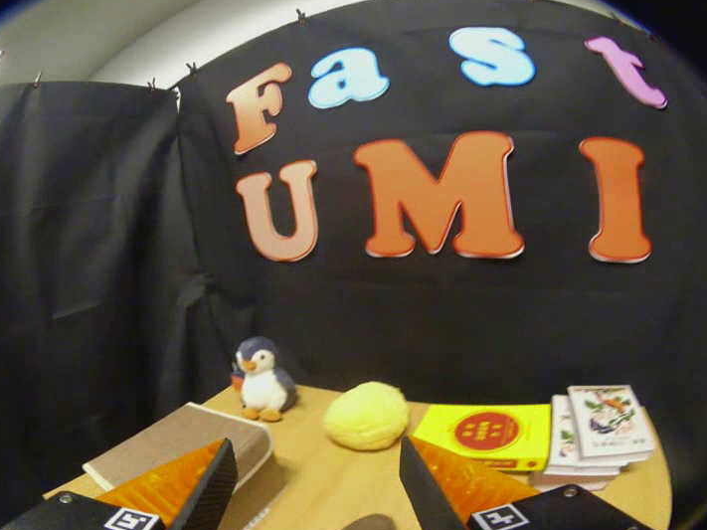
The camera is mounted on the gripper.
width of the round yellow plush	17cm.
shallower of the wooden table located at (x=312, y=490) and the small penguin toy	The wooden table.
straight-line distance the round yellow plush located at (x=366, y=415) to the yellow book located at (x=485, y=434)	23cm.
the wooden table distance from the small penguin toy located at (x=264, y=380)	34cm.
